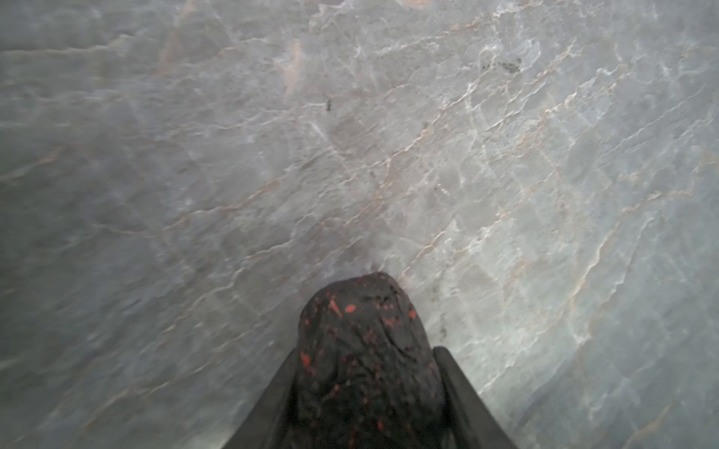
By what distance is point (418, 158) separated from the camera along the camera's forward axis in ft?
0.413

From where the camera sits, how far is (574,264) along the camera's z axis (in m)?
0.144

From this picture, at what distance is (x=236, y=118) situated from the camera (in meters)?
0.107

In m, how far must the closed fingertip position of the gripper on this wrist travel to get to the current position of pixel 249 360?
0.045

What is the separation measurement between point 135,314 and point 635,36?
1.053 ft

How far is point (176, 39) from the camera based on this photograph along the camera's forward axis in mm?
105

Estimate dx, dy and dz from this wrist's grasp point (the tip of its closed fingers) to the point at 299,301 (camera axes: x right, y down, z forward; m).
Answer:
(-0.026, -0.019, 0.013)

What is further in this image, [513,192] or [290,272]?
[513,192]

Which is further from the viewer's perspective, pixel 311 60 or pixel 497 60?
pixel 497 60

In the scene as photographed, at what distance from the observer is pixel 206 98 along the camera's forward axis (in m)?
0.105

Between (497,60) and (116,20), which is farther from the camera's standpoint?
(497,60)

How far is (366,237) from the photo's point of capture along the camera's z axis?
116 millimetres

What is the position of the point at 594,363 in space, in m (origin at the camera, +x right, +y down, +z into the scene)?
(0.131, 0.075, 0.141)

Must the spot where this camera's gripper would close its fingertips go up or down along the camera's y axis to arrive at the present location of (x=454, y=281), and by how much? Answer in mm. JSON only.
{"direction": "up", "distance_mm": 23}

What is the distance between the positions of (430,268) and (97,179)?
14.0 centimetres

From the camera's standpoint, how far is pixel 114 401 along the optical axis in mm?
90

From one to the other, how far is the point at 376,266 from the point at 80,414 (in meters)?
0.117

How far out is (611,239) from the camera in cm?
15.2

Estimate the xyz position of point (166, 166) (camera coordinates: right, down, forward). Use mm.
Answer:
(-77, -20, 100)

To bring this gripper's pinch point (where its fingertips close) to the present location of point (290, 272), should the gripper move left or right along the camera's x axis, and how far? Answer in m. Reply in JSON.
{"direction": "left", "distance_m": 0.030}

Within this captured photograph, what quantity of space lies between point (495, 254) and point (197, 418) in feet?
0.483

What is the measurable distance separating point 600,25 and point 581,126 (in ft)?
0.233

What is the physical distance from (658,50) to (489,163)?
0.552 feet

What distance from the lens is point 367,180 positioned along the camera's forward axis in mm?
119

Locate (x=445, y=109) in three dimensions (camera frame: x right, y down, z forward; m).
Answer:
(0.044, -0.055, 0.132)
